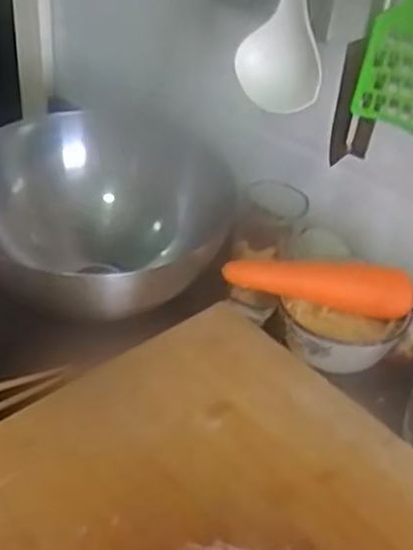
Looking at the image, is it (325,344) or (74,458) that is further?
(325,344)

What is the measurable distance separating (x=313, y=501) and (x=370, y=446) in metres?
0.074

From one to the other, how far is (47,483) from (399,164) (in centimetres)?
43.0

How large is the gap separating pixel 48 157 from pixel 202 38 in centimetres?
24.4

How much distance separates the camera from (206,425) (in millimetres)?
610

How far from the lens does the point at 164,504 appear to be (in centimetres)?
54.5

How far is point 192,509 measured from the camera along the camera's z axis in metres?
0.547

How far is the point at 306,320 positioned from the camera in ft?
2.215

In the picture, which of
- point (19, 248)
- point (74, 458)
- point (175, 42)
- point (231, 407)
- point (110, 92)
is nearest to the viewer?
point (74, 458)

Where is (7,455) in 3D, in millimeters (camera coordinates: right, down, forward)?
(-163, 148, 572)

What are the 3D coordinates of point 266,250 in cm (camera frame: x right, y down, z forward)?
(6.0, -2.3, 72.7)

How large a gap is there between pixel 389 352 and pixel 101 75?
0.525 m

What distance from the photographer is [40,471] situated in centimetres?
56.3

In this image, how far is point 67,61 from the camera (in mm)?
958

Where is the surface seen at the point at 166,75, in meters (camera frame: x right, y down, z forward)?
(-0.050, -0.243, 0.915)

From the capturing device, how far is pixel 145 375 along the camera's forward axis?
62.9 centimetres

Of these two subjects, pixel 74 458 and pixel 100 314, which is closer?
pixel 74 458

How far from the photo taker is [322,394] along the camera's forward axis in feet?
2.116

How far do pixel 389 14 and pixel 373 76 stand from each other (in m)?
0.044

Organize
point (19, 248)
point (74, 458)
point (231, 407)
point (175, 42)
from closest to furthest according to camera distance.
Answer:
point (74, 458)
point (231, 407)
point (19, 248)
point (175, 42)

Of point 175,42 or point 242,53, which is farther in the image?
point 175,42

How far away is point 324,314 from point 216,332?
103mm

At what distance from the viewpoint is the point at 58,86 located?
0.997 metres
